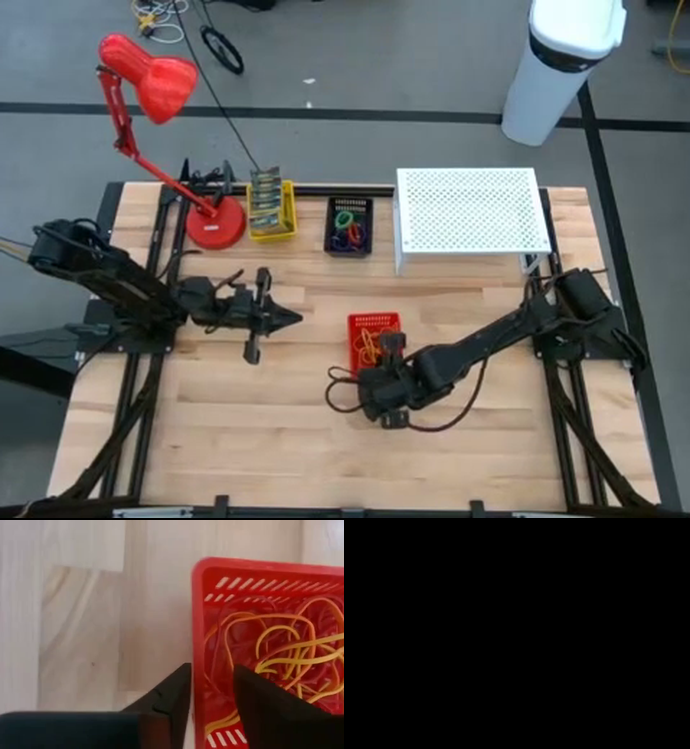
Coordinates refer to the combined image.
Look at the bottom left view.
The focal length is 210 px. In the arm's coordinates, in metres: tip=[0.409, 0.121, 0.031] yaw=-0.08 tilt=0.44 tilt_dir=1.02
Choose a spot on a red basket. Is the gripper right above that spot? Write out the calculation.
Red basket: pixel (205, 573)
Going straight down, the gripper lands at: (202, 664)
Gap right in the picture ≈ -0.012 m
Gap up in the picture ≈ 0.044 m
Picture right, in the arm's axes = (cos(yaw), sin(yaw)) = (cos(-0.08), sin(-0.08)) = (0.997, -0.080)
Picture up, in the arm's axes = (-sin(yaw), cos(yaw)) = (0.080, 0.997)
Move = gap right × picture right + gap up × picture up = -0.012 × (0.997, -0.080) + 0.044 × (0.080, 0.997) = (-0.008, 0.045) m
New position = tip + move = (0.409, 0.121) + (-0.008, 0.045) = (0.401, 0.166) m
Distance to move = √((-0.008)² + 0.045²) = 0.046 m
Lined up (within 0.02 m)? 0.046 ≥ 0.02, so no
